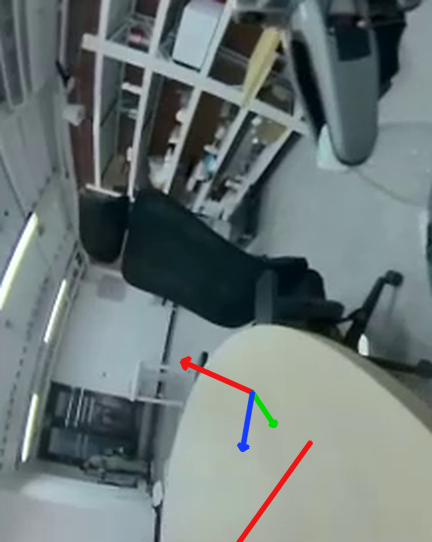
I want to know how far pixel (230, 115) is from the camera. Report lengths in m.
2.42 m.
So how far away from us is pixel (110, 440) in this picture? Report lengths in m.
5.71 m.
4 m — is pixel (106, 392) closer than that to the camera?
No.
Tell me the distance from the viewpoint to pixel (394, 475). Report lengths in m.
0.13 m.
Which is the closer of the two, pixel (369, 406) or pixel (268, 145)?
Pixel (369, 406).
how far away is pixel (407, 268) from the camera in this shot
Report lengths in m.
0.94 m.
